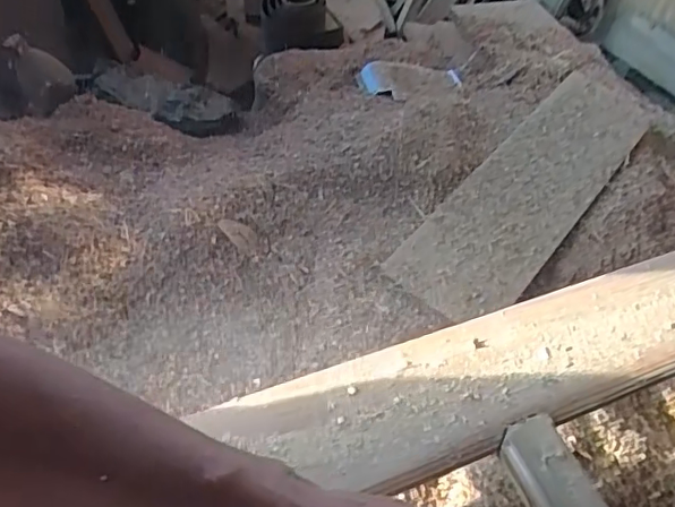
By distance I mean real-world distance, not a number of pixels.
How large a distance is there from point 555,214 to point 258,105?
65.2 centimetres

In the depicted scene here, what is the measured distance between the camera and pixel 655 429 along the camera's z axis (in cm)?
91.6

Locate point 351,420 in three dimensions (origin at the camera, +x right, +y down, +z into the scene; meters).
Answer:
(0.011, 0.133, 0.502)

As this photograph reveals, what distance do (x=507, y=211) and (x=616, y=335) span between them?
45.3cm

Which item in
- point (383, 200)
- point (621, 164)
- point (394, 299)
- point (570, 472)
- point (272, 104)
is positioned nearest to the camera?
point (570, 472)

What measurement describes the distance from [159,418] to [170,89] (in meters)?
1.091

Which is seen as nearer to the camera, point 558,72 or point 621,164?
point 621,164

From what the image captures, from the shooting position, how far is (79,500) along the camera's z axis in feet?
0.839

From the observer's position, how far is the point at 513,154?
3.587 feet

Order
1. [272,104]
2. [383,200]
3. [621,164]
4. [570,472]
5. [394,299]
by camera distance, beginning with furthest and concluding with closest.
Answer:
1. [272,104]
2. [621,164]
3. [383,200]
4. [394,299]
5. [570,472]

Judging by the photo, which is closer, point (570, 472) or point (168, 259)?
point (570, 472)

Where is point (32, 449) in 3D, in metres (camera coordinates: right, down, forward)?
(-0.118, 0.076, 0.243)

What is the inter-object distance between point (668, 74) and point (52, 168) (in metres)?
1.545

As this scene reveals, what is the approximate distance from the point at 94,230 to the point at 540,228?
668mm

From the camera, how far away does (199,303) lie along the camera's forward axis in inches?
35.70

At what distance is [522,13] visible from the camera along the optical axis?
4.899 ft

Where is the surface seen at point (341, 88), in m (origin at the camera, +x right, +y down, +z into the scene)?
(0.007, -0.311, 1.190)

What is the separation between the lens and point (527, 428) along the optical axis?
0.511 meters

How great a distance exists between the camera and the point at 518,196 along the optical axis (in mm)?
1031

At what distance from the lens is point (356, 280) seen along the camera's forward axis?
0.893 m

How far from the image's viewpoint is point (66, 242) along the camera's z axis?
2.795 feet

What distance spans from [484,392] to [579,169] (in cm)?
68.5

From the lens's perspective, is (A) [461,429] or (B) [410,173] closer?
(A) [461,429]
